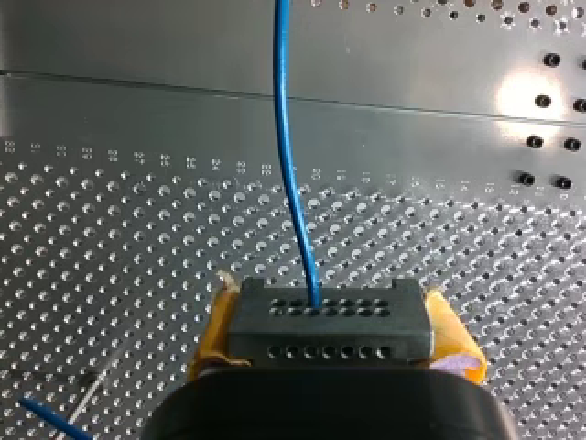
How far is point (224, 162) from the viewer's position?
0.440 metres

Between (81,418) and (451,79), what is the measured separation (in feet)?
1.436

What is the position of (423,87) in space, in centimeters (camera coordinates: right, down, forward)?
(9.9, -10.0, 41.6)

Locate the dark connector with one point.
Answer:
(330,325)

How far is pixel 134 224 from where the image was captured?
1.503 feet

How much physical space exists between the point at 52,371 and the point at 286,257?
23.6 centimetres

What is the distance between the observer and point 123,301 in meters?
0.478

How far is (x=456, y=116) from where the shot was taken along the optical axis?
42.2 cm

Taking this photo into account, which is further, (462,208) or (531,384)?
(531,384)

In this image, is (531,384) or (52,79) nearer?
(52,79)

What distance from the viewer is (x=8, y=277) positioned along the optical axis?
47.6 centimetres

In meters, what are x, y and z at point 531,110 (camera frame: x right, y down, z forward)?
(0.183, -0.083, 0.418)

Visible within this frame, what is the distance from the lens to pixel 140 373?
49.8 cm

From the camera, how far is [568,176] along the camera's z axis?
16.98 inches

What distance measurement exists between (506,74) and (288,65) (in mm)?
164

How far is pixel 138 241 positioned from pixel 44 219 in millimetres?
76

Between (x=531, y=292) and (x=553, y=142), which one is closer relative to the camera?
(x=553, y=142)

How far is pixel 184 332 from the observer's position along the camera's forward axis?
485 mm
